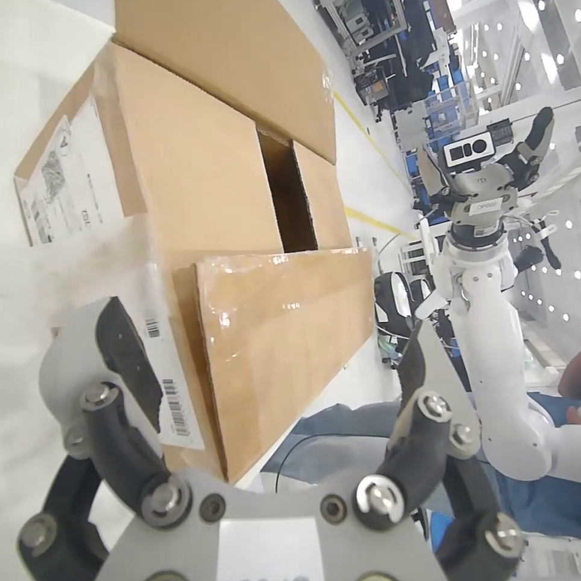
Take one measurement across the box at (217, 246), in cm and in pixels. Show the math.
Real size ≈ 29.1 cm
Edge pixels: (58, 107), (347, 360)
Size in pixels = sqrt((347 - 58)^2 + (360 - 107)^2) = 384 px
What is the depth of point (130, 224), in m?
0.147
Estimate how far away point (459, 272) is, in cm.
42.4
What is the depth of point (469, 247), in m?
0.381
